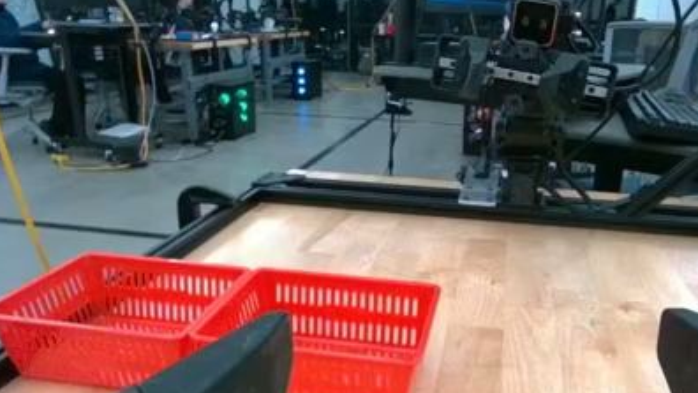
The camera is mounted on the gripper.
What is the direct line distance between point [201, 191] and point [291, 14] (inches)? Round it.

Just about 199 inches.

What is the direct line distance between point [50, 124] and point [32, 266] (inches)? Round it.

Just about 89 inches.

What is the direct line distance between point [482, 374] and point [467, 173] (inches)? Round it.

Just about 20 inches.

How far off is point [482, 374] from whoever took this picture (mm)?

Depth: 416 millimetres.

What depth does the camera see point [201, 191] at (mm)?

It's 760 millimetres away.

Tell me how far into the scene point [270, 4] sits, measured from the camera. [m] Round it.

Maybe 5.52 metres.

